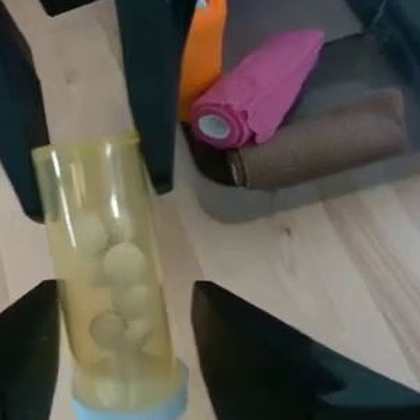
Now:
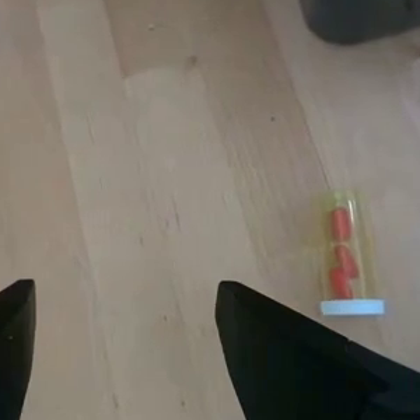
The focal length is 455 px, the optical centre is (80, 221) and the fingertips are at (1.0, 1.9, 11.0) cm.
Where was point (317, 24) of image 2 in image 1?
[208, 210]
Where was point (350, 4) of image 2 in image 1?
[229, 201]
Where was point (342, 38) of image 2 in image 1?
[228, 219]
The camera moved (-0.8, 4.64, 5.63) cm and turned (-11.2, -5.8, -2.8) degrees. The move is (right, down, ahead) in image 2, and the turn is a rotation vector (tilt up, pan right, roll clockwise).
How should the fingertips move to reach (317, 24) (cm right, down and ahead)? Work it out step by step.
In image 1: (208, 210)
Lens distortion: small
With the camera's turn undone = (208, 210) rotated by (11.2, 5.8, 2.8) degrees = (266, 125)
Disparity in y = 125 - 24 = 101 px
Pixels from centre = 125 - 221 = -96 px
Depth = (focal length * move down - pixels from centre * move ahead) / disparity = (455 * 4.64 - (-96) * 5.63) / 101 = (2111.2 - (-540.48)) / 101 = 2651.68 / 101 = 26.3 cm
Right of the camera ~ 13.9 cm
Down from the camera ~ -11.5 cm
From the fingertips = (right, down, depth) - fingertips = (13.9, -11.5, 26.3) - (1.0, 1.9, 11.0) = (12.9, -13.4, 15.3) cm
Is that point where the fingertips would close? no
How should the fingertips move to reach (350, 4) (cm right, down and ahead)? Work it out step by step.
In image 1: (229, 201)
Lens distortion: small
With the camera's turn undone = (229, 201) rotated by (11.2, 5.8, 2.8) degrees = (290, 116)
Disparity in y = 116 - 4 = 112 px
Pixels from centre = 116 - 221 = -105 px
Depth = (focal length * move down - pixels from centre * move ahead) / disparity = (455 * 4.64 - (-105) * 5.63) / 112 = (2111.2 - (-591.15)) / 112 = 2702.35 / 112 = 24.1 cm
Right of the camera ~ 14.5 cm
Down from the camera ~ -11.7 cm
From the fingertips = (right, down, depth) - fingertips = (14.5, -11.7, 24.1) - (1.0, 1.9, 11.0) = (13.5, -13.6, 13.1) cm
Is that point where the fingertips would close? no
